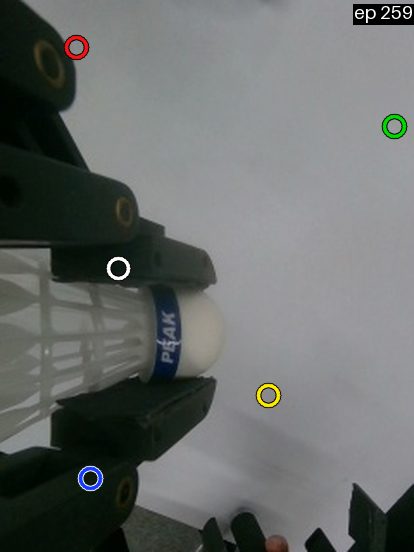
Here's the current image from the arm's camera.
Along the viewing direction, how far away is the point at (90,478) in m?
0.061
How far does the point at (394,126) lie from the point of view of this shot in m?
0.256
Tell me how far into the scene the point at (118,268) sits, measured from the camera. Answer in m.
0.072
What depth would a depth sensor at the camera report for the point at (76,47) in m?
0.197
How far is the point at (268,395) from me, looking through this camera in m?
0.295
